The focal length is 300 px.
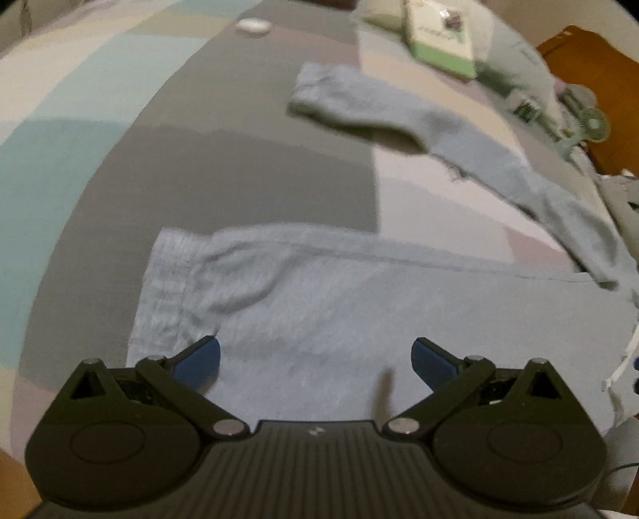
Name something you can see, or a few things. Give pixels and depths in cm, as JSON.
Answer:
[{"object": "ribbed cuff", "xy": [168, 296], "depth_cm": 15.0}]

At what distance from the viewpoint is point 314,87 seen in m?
0.26

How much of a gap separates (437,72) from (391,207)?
0.49 metres

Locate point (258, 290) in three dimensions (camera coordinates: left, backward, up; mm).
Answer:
(33, -165, -11)

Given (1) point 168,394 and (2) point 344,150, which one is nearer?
(1) point 168,394

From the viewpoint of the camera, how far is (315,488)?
43 mm

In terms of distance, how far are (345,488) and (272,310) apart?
0.13 m

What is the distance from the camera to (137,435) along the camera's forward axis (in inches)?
2.00

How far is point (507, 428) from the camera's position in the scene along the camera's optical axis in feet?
0.17

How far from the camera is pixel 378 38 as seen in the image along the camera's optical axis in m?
0.51

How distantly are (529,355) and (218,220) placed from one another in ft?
0.92

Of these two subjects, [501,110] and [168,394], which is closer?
[168,394]

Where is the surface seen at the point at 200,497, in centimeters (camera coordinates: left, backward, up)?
(2.1, -3.8, -4.0)

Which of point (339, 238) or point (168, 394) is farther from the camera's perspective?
point (339, 238)

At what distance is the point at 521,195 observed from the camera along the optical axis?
12.81 inches

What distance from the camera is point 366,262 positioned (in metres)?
0.20

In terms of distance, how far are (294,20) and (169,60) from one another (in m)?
0.33

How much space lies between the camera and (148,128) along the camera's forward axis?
0.21m
